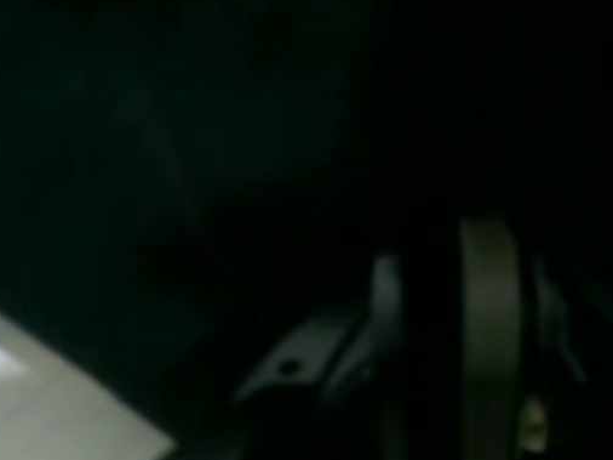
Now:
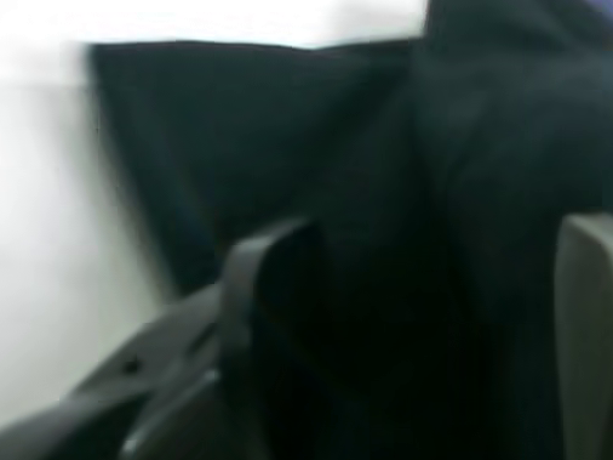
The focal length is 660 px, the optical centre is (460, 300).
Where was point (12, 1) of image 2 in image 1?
out of view
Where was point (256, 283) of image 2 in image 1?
on the gripper
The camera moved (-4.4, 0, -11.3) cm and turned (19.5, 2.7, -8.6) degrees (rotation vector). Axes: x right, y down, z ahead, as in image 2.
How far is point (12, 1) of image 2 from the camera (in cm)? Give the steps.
Match in image 1: out of view, so can't triangulate
Depth by eye ≈ 17.1 cm
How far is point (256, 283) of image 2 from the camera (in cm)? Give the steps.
Match in image 1: it moves with the camera, so can't triangulate
Depth by eye ≈ 9.1 cm
